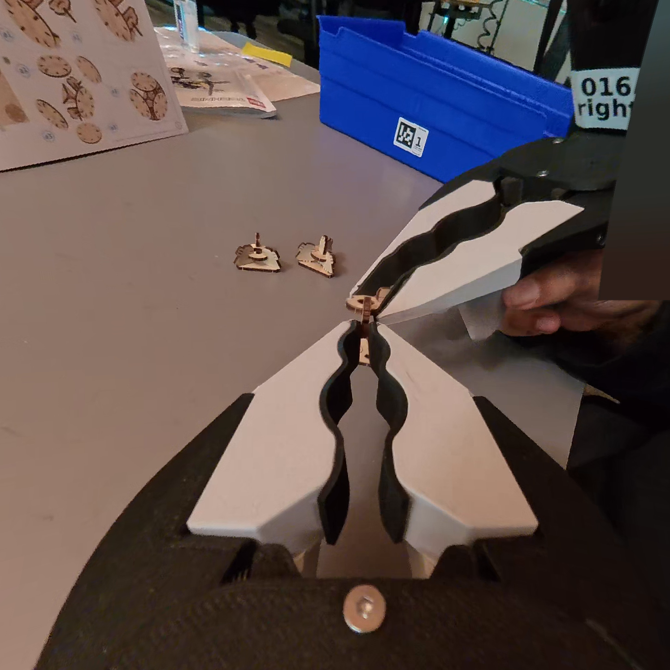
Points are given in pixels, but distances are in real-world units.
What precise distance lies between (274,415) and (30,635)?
124 mm

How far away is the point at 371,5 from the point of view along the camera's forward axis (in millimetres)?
2030

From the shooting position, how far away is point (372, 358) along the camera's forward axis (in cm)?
13.2

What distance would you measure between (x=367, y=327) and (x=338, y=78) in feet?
1.410

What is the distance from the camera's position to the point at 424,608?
0.046 meters

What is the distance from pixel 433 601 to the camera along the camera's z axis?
0.153ft

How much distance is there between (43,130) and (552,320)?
39.5 centimetres

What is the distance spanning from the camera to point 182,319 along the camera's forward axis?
233 millimetres

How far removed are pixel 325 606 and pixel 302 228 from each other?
1.005 ft

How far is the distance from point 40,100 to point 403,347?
360 millimetres

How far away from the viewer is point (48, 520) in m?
0.149

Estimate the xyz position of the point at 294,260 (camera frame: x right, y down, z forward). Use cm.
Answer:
(-2.9, -5.6, 29.3)

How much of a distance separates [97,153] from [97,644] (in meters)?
0.395

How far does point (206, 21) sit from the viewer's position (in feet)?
9.569

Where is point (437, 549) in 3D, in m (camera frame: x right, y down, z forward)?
(0.020, 0.042, 0.066)

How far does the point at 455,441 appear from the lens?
7.8 cm

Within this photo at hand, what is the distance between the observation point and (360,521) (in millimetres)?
162

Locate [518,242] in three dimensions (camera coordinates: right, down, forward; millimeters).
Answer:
(77, -38, 147)
